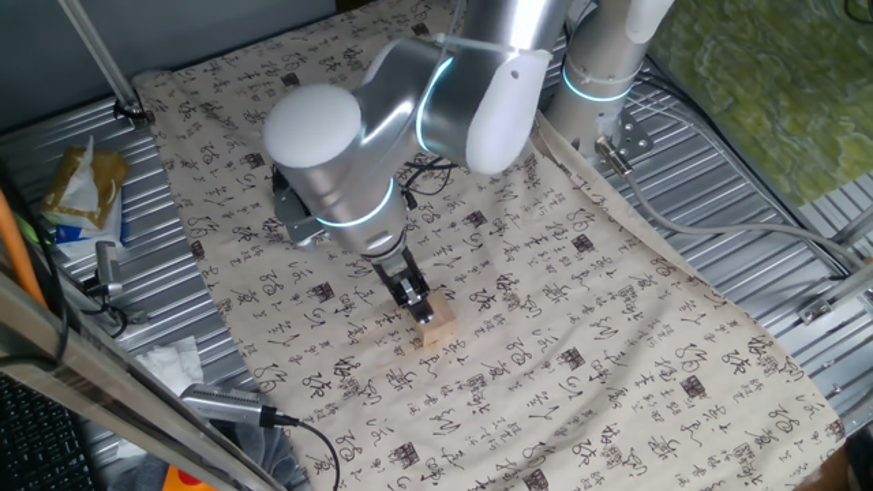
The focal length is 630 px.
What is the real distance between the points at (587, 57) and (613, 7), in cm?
10.9
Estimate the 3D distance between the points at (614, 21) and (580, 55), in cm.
9.7
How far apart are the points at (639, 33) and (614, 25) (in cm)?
3.9
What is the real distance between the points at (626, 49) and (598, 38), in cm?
4.7
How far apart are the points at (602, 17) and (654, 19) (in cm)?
7.5
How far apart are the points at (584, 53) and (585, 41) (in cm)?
2.1
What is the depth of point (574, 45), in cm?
103.3
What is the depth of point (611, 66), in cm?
100.8
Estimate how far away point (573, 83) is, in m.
1.079
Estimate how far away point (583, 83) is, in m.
1.062
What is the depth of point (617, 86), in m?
1.052
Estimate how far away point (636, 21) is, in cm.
91.2
